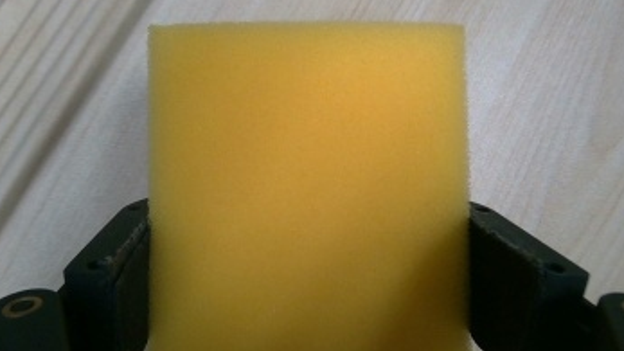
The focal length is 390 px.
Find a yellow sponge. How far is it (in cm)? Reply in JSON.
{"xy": [306, 202], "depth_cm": 7.6}
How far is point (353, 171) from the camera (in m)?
0.076
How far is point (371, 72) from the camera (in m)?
0.075
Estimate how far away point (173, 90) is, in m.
0.077
